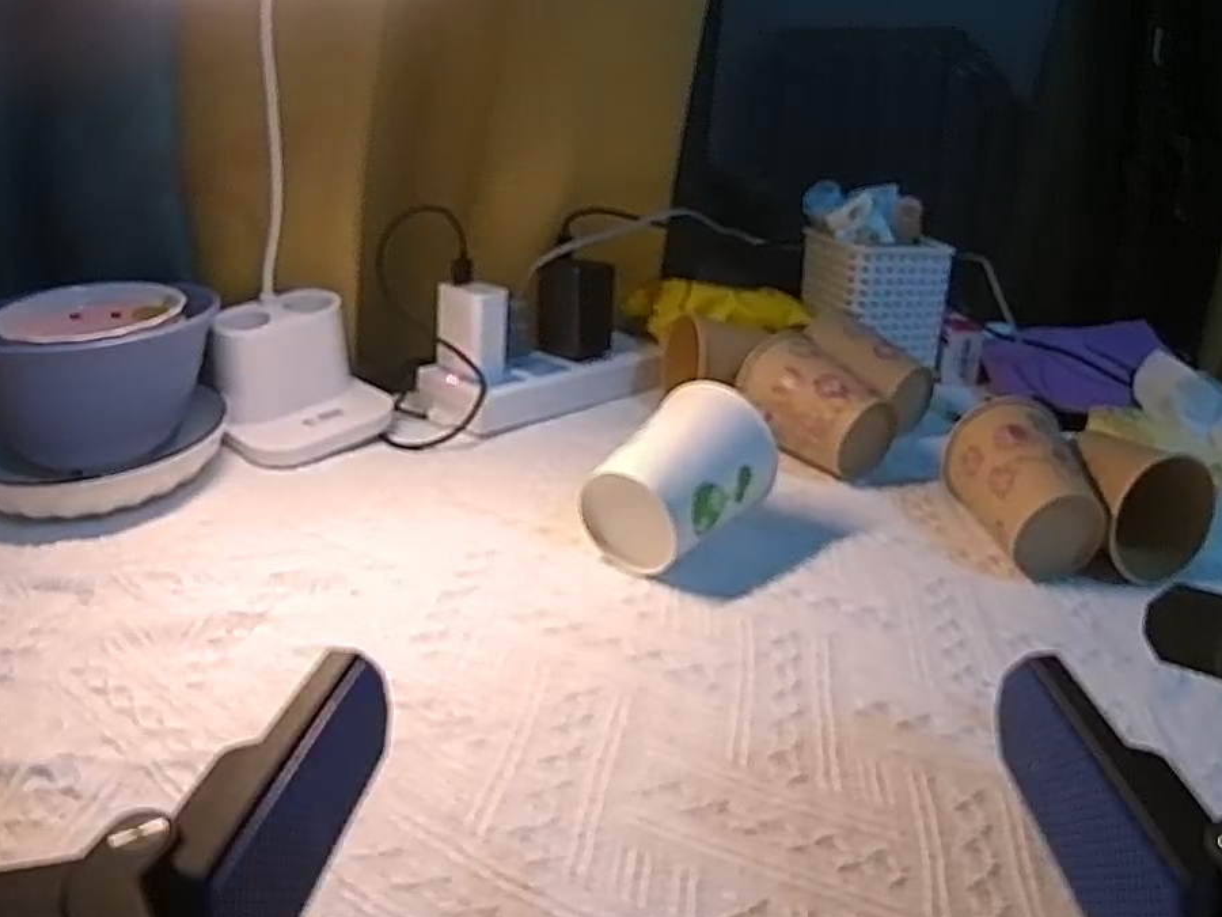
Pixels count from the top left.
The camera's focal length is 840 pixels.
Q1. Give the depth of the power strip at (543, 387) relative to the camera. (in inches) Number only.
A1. 21.6

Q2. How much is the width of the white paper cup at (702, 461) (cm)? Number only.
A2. 5.7

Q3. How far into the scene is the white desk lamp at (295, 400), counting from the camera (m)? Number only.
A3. 0.478

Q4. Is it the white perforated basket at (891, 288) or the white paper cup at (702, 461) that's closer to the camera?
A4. white paper cup

